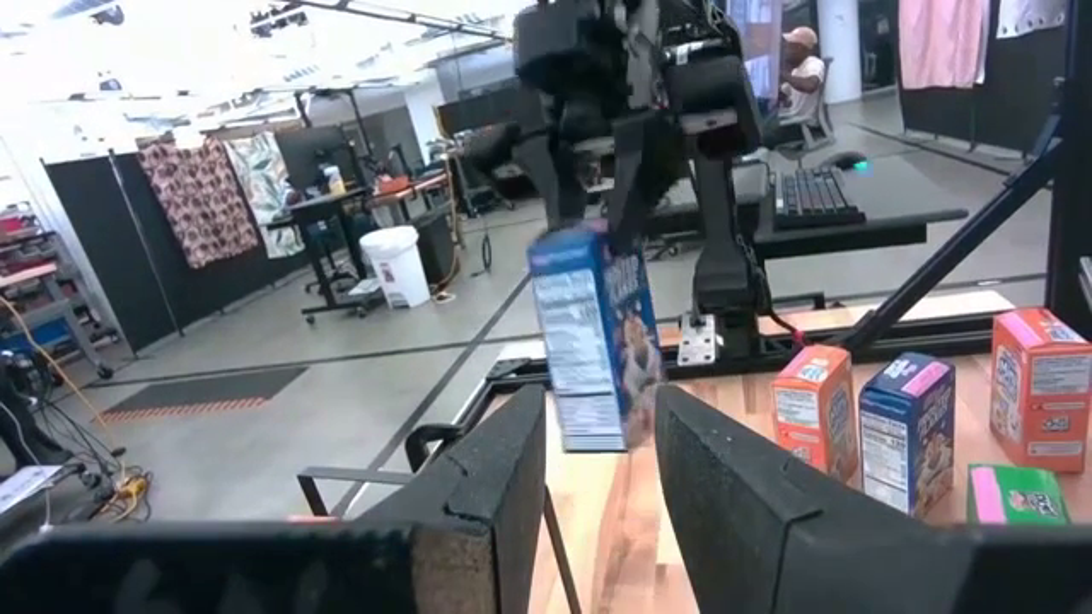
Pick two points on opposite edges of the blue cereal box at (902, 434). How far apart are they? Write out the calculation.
Real span ≈ 8.0 cm
Edge pixels: (860, 434), (952, 436)
Span in pixels = √((952 − 860)² + (436 − 434)²) = 92 px
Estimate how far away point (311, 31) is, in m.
4.981
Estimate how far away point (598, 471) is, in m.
0.619
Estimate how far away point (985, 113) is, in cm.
500.2
